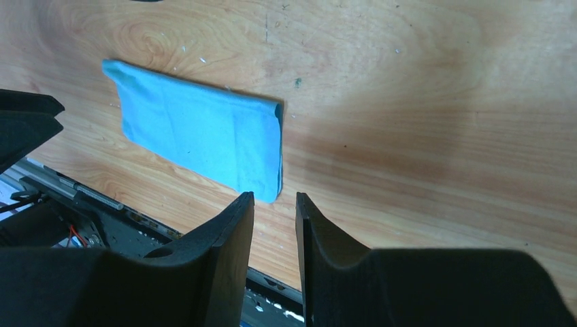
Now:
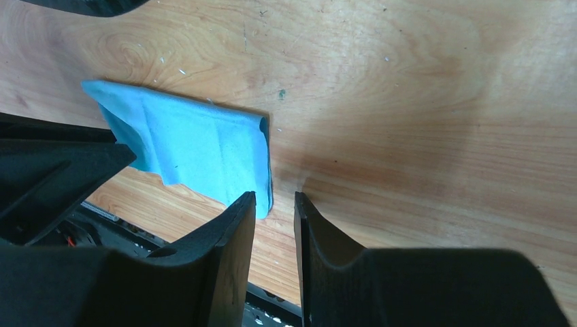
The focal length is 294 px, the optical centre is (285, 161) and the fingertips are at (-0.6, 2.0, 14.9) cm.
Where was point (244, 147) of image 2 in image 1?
[257, 133]
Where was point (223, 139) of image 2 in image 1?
[238, 125]
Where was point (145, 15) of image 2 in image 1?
[171, 6]
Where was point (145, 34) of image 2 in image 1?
[169, 24]
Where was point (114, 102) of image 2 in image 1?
[132, 84]
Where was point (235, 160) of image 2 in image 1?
[248, 145]
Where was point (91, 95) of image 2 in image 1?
[109, 75]
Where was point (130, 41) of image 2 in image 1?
[154, 30]
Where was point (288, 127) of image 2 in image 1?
[302, 113]
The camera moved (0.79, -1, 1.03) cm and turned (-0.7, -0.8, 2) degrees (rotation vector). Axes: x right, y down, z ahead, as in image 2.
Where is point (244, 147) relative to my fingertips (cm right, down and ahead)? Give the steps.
In image 1: (257, 133)
Lens distortion: small
With the camera's turn undone = (257, 133) rotated by (0.7, 0.8, -2) degrees = (260, 130)
Parallax in y = 130 - 147 = -17 px
Pixels from centre = 130 - 161 = -31 px
Depth = (focal length * move down - pixels from centre * move ahead) / parallax = (294 * (-1) - (-31) * 1.03) / (-17) = (-294 - (-31.93)) / (-17) = -262.07 / (-17) = 15.4 cm
Right of the camera = (x - centre x) * depth / focal length = (244 - 285) * 15.4 / 294 = -2.1 cm
Down from the camera = (y - centre y) * depth / focal length = (147 - 161) * 15.4 / 294 = -0.7 cm
From the fingertips = (right, down, depth) - fingertips = (-2.1, -0.7, 15.4) - (-0.6, 2.0, 14.9) = (-1.5, -2.7, 0.5) cm
Would the fingertips close on that exact spot? no
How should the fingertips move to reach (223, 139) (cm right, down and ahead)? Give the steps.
In image 1: (238, 125)
Lens distortion: small
With the camera's turn undone = (238, 125) rotated by (0.7, 0.8, -2) degrees = (241, 123)
Parallax in x = 241 - 223 = 18 px
Pixels from centre = 241 - 285 = -44 px
Depth = (focal length * move right - pixels from centre * move ahead) / parallax = (294 * 0.79 - (-44) * 1.03) / 18 = (232.26 - (-45.32)) / 18 = 277.58 / 18 = 15.4 cm
Right of the camera = (x - centre x) * depth / focal length = (223 - 285) * 15.4 / 294 = -3.2 cm
Down from the camera = (y - centre y) * depth / focal length = (139 - 161) * 15.4 / 294 = -1.2 cm
From the fingertips = (right, down, depth) - fingertips = (-3.2, -1.2, 15.4) - (-0.6, 2.0, 14.9) = (-2.6, -3.2, 0.5) cm
Would the fingertips close on that exact spot? no
